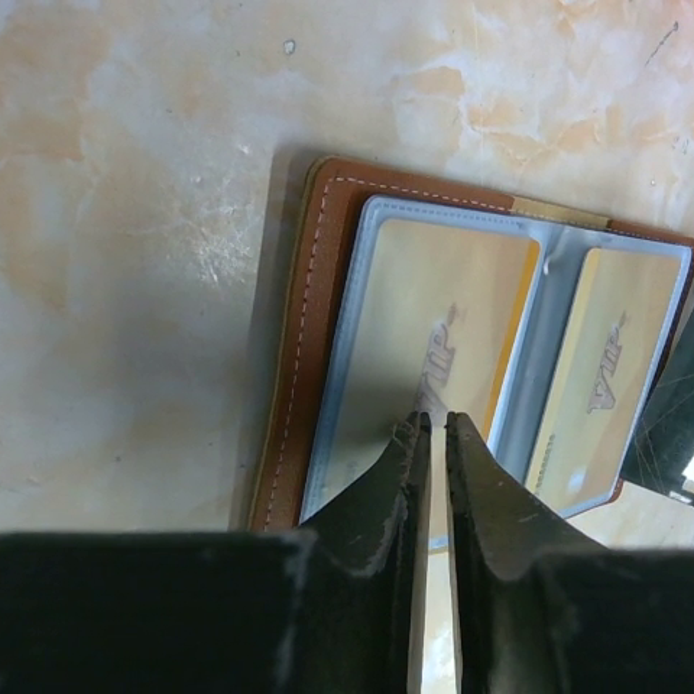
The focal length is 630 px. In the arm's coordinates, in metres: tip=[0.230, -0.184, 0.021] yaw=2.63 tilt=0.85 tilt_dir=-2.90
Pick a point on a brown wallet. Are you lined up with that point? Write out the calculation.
Brown wallet: pixel (343, 180)
Spot straight below the gripper: (436, 428)
Gap right in the picture ≈ -0.020 m
Gap up in the picture ≈ 0.059 m
Picture right, in the arm's axes = (cos(yaw), sin(yaw)) = (cos(2.63), sin(2.63)) = (-0.872, 0.490)
Picture up, in the arm's axes = (-sin(yaw), cos(yaw)) = (-0.490, -0.872)
Move = gap right × picture right + gap up × picture up = -0.020 × (-0.872, 0.490) + 0.059 × (-0.490, -0.872) = (-0.011, -0.061) m
New position = tip + move = (0.230, -0.184) + (-0.011, -0.061) = (0.219, -0.245) m
Length of the move = √((-0.011)² + (-0.061)²) = 0.062 m
Lined up (within 0.02 m)? 0.062 ≥ 0.02, so no
